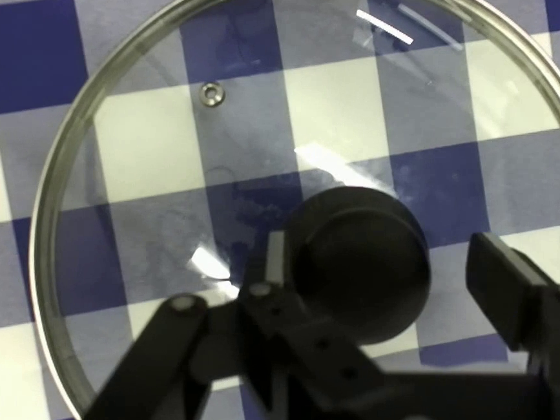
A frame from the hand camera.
Operator: depth from camera for the spot at pixel (x=214, y=192)
[millimetres] Roughly is fine. Digits only.
Robot: 203
Operator: Along the viewing direction, how far away is the lid at pixel (x=322, y=128)? [millimetres] Roughly is fine. Digits only. If it isn't there, say "NOT_FOUND".
Robot: 205
Operator: Say the depth of the black knob. [millimetres] Roughly is fine. Digits only. If it isn't there, say "NOT_FOUND".
Robot: 153
Operator: Tell me how far into the scene the spot at pixel (x=81, y=276) sits, measured from the camera. [millimetres] Roughly is fine. Digits only.
Robot: 204
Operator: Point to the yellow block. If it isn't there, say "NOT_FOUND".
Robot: NOT_FOUND
Operator: what is distance between the spot at pixel (x=104, y=194) and the small metal vent at pixel (x=213, y=93)
[millimetres] Roughly is fine. Digits only. If it isn't there, say "NOT_FOUND".
Robot: 62
